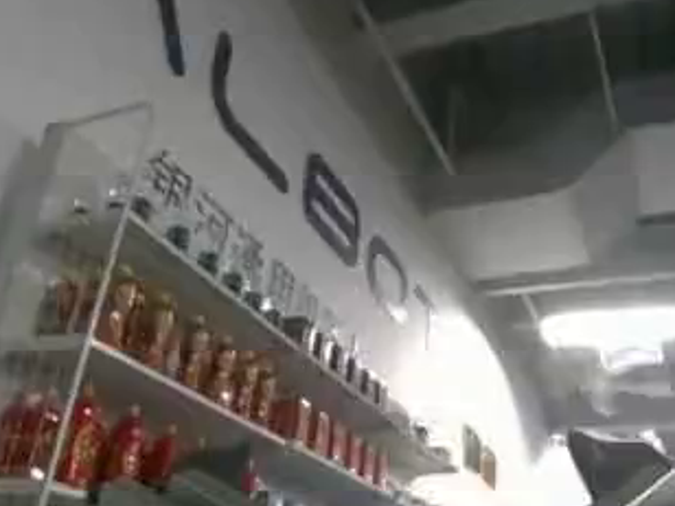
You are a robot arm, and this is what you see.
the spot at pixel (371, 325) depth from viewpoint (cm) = 310
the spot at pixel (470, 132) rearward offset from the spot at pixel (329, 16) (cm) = 59
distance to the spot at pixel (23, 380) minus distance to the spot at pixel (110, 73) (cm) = -45
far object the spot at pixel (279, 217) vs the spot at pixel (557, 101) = spot at pixel (557, 101)
